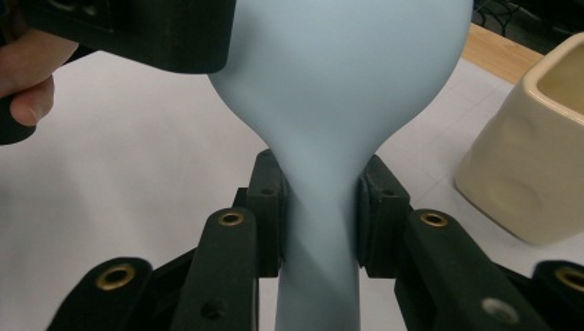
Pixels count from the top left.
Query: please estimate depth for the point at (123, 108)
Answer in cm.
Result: Approximately 32.3 cm
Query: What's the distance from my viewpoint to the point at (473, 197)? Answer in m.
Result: Approximately 0.224 m
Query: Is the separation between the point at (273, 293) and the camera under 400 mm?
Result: Yep
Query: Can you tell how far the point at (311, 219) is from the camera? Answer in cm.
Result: Approximately 8.9 cm
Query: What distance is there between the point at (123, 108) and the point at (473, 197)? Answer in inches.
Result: Approximately 13.6 in
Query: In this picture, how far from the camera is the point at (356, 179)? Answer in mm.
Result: Approximately 90 mm
